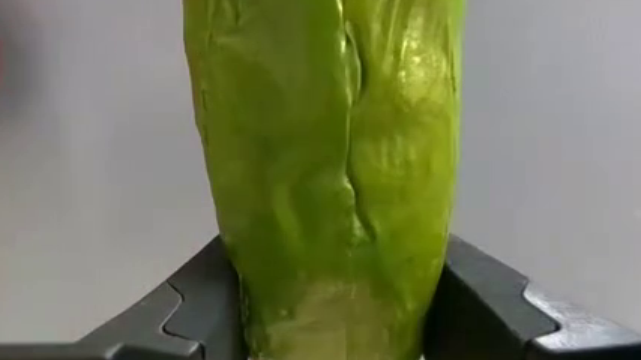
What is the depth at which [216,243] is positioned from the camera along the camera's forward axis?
0.09 meters

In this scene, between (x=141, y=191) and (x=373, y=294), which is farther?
(x=141, y=191)

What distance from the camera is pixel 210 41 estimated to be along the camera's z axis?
6.7cm

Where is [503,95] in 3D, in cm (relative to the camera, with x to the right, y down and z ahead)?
(6.6, -3.1, 17.7)

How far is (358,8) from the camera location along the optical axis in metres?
0.06

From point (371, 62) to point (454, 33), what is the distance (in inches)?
0.54

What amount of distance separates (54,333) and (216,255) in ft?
0.45

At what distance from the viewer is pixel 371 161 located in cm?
6.8

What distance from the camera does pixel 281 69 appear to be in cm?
6.5

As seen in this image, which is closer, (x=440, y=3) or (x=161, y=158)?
(x=440, y=3)

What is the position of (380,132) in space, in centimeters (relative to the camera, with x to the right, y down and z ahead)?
(0.8, -0.7, 6.7)

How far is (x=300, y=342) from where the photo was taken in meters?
0.08

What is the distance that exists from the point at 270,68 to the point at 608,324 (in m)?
0.06

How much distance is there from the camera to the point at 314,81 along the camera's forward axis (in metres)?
0.07

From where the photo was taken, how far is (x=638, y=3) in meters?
0.17

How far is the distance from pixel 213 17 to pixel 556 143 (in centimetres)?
15.5

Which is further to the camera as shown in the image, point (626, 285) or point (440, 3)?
point (626, 285)

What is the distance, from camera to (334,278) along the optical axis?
75mm

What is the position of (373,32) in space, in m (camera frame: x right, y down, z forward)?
(0.007, -0.019, 0.063)

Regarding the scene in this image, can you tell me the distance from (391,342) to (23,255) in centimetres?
15.5

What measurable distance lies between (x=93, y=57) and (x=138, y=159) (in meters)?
0.04
